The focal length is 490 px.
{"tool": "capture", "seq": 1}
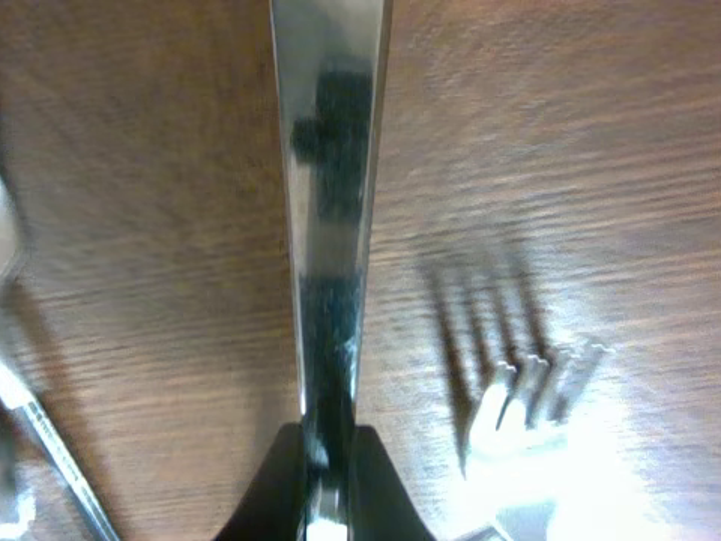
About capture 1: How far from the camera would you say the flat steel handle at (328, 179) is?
The flat steel handle at (328, 179) sits about 8.6 cm away.
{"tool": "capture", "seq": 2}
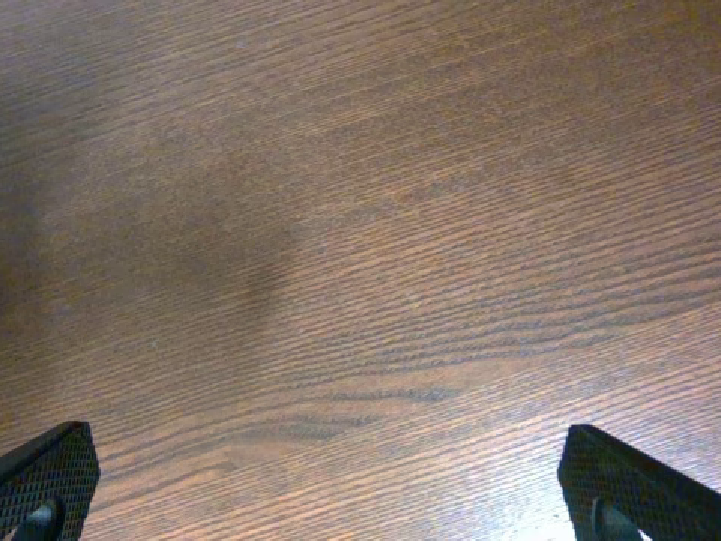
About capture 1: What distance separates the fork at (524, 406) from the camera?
About 11.7 cm.
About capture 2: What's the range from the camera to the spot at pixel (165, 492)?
20.1 cm.
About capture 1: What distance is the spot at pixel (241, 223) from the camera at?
Depth: 9.4 cm.
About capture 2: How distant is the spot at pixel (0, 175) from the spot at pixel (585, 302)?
Best guess: 28.4 cm.
